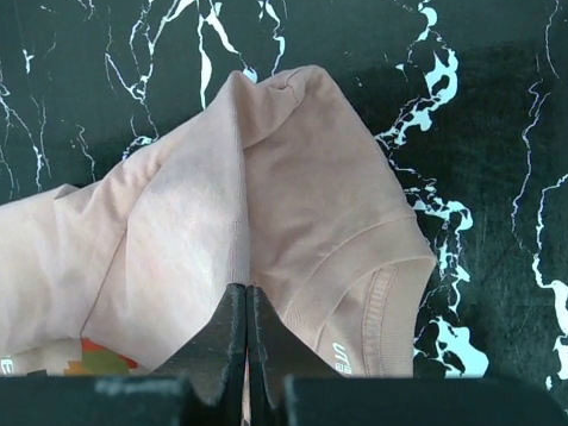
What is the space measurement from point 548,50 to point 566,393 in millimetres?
176

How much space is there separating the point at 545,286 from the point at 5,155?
350 millimetres

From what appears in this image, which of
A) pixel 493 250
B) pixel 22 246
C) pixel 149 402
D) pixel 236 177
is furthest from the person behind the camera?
pixel 22 246

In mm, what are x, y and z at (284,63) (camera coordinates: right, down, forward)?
(0, -85, 271)

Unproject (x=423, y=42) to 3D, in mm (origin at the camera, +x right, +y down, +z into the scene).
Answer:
(73, -89, 253)

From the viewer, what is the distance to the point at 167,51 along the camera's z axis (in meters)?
0.286

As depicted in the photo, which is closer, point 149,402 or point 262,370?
point 149,402

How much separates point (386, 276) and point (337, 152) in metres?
0.073

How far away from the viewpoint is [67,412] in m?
0.031

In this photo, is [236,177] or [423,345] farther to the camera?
[423,345]

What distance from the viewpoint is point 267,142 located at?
264 millimetres

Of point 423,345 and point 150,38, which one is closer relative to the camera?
point 423,345

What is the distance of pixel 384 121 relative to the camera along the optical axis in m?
0.260

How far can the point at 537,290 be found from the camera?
0.249 m

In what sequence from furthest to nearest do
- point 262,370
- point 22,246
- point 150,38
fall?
1. point 22,246
2. point 150,38
3. point 262,370

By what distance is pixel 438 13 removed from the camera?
0.251m

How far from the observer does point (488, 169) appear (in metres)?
0.250

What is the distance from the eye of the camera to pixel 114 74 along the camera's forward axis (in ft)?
0.969

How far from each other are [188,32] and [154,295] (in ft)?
0.527

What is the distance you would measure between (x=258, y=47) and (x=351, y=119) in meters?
0.071

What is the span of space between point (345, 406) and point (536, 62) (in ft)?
0.844

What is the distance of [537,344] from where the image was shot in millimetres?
250

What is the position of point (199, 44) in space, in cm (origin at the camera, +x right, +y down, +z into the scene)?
(-5.1, -10.1, 28.1)
